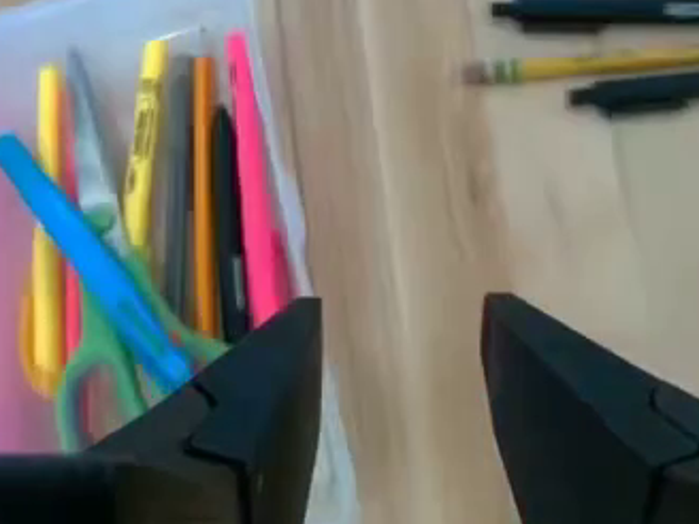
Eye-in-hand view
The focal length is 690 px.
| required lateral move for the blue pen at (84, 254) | left |
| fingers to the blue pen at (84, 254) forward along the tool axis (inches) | 5.3 |
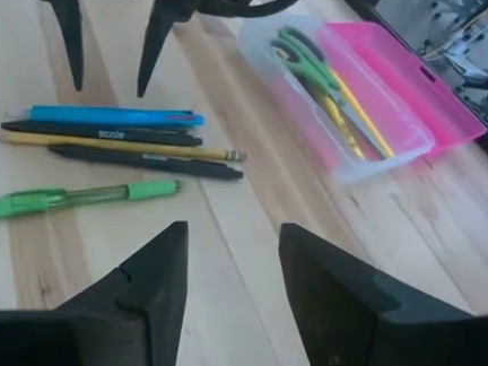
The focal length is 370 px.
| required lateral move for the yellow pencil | left |
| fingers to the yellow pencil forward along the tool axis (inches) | 6.4 |
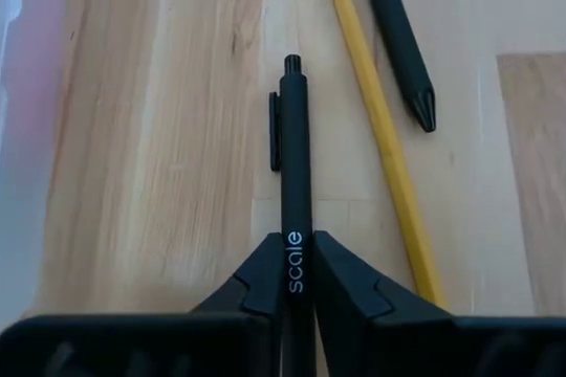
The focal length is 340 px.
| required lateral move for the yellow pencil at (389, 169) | right |
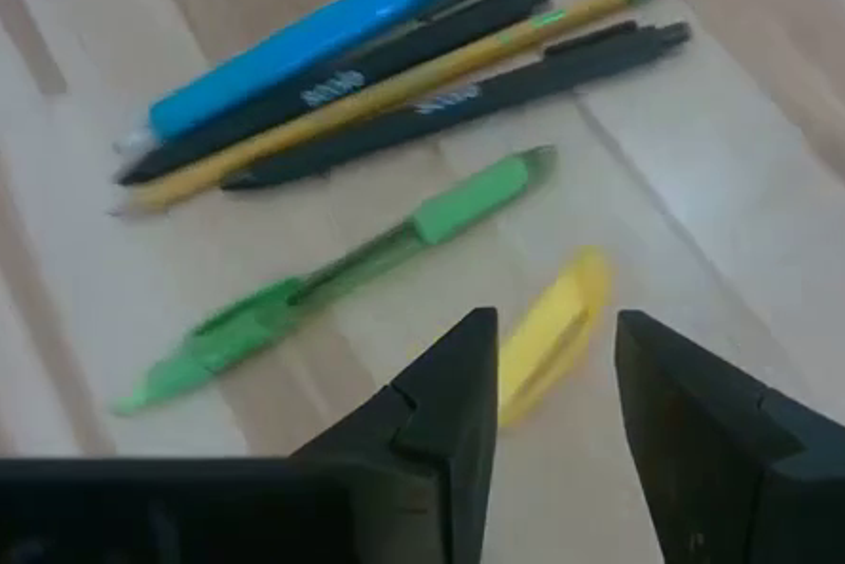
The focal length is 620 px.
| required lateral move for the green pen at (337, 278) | left |
